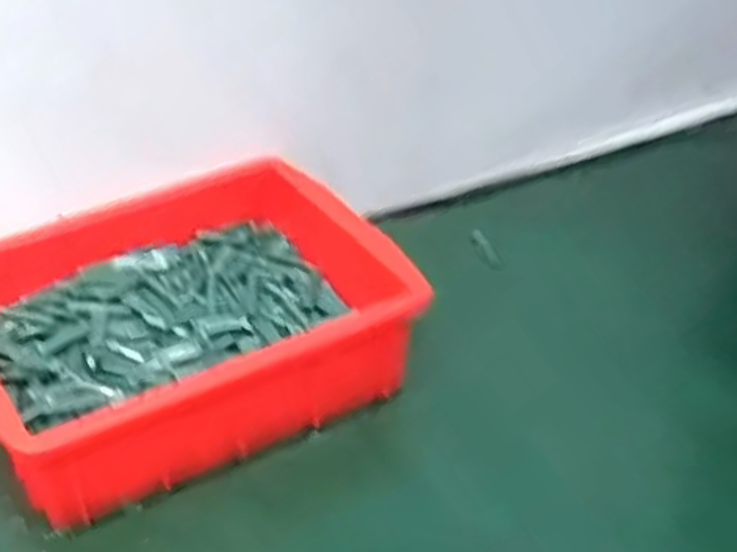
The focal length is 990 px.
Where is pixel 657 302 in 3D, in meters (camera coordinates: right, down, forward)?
(0.193, 0.020, 0.704)

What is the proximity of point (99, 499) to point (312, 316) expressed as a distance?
0.182 meters

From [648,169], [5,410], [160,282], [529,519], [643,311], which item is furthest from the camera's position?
[648,169]

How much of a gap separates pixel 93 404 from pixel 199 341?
0.076m

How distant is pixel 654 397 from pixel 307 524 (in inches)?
9.66

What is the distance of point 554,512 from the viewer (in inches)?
21.15

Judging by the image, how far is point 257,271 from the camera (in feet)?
2.071

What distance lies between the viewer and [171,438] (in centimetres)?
51.9

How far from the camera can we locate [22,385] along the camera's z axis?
0.548 metres

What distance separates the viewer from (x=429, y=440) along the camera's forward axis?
57.1cm

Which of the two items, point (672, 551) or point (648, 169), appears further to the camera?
point (648, 169)

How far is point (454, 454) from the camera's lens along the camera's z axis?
56.4 cm

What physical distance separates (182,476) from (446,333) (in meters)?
0.209

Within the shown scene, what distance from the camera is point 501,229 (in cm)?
72.9

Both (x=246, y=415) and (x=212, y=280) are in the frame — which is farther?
(x=212, y=280)

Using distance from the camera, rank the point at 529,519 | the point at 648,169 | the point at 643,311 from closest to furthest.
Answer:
the point at 529,519
the point at 643,311
the point at 648,169

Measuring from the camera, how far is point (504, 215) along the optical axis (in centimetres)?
74.2

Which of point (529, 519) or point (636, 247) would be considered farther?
point (636, 247)

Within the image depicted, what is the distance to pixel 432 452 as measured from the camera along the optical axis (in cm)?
56.3

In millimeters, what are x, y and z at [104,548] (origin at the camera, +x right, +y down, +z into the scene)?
(-136, 140, 488)

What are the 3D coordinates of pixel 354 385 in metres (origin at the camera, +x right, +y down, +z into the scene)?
(-0.009, 0.062, 0.562)

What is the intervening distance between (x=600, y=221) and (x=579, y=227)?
0.067ft

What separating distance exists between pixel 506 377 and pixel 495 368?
0.011 meters
